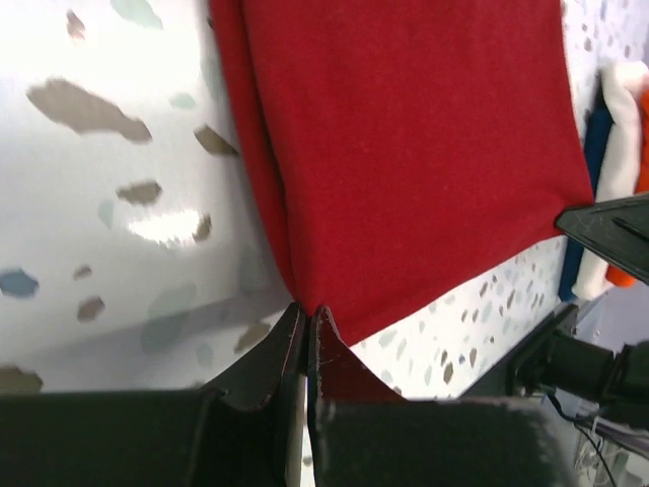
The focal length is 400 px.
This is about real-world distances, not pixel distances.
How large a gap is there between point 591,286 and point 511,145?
0.29m

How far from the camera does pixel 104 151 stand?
0.12 meters

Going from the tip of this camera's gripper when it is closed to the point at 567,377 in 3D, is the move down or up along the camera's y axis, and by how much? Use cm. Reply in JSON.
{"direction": "down", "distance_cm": 11.9}

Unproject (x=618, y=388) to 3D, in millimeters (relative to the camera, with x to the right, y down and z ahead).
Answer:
(284, 140, 387)

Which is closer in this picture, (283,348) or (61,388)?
(283,348)

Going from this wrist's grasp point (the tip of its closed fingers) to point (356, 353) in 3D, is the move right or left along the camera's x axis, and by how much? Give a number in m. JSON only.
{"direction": "right", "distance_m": 0.023}

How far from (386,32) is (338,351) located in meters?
0.14

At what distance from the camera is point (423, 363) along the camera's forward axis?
0.28m

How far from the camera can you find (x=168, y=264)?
0.14 m

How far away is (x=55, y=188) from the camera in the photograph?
11.0 centimetres

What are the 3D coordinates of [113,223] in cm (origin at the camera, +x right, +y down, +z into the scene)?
(-6.8, -0.7, 12.2)

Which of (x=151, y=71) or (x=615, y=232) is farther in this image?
(x=615, y=232)

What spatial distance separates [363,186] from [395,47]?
66mm

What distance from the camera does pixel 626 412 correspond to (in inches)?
15.03

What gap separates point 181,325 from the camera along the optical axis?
0.15 m

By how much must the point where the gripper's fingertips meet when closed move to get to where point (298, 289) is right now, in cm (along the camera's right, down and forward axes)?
(-0.4, -0.8, 0.5)

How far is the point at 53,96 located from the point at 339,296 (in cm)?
11.6

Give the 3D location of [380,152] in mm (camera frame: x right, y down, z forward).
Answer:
(22, -42, 178)

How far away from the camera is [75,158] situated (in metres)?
0.11

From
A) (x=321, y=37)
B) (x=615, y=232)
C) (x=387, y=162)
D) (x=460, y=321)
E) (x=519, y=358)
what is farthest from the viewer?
(x=519, y=358)

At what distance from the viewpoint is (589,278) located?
0.44 meters

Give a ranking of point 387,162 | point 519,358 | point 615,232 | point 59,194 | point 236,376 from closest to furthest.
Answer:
1. point 236,376
2. point 59,194
3. point 387,162
4. point 615,232
5. point 519,358

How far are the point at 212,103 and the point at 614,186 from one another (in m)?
0.44

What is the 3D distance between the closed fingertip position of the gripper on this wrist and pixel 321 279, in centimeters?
1.6

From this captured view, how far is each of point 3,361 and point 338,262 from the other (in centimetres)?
11.3

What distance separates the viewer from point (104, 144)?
0.12 metres

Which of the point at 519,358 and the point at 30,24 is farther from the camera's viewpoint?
the point at 519,358
